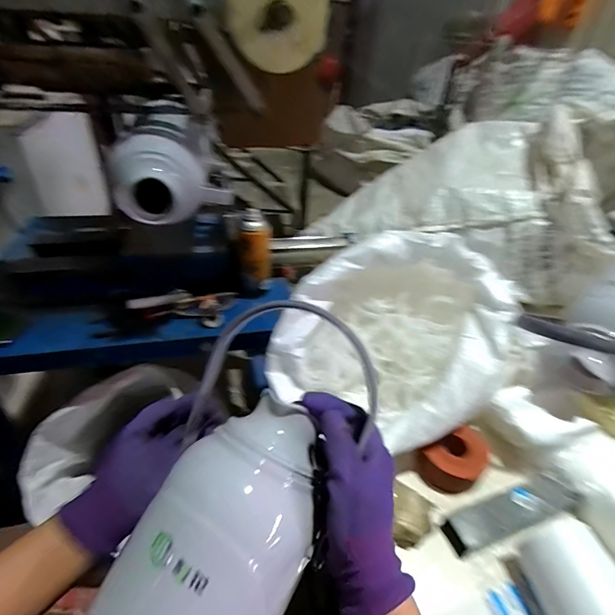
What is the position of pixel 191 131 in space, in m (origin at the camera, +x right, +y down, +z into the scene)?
(-0.203, -0.306, 0.653)

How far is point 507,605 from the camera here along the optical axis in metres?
0.44

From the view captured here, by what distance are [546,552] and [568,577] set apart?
0.03m

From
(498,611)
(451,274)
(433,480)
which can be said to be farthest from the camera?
(451,274)

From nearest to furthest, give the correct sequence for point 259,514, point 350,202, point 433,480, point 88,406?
1. point 259,514
2. point 433,480
3. point 88,406
4. point 350,202

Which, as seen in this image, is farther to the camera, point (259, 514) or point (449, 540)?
point (449, 540)

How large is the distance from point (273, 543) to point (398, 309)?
0.46 m

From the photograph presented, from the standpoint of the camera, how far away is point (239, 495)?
315mm

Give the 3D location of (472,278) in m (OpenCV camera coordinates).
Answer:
(0.265, -0.047, 0.603)

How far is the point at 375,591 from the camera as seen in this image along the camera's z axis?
0.27 metres

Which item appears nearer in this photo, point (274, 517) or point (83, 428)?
point (274, 517)

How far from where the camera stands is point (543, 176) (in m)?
0.86

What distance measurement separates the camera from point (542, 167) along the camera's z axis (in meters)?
0.86

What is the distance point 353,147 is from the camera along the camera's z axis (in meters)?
2.74

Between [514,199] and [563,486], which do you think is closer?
[563,486]

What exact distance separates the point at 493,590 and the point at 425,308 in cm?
39.9

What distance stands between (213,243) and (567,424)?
67.0cm

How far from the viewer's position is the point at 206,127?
687 millimetres

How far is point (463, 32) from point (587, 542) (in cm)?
186.4

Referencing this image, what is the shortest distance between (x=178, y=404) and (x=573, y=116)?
3.994 feet

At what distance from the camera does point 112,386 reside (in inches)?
29.12

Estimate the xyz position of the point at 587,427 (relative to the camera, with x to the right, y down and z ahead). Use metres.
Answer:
(0.421, 0.180, 0.562)

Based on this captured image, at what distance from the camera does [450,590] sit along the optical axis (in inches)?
17.75
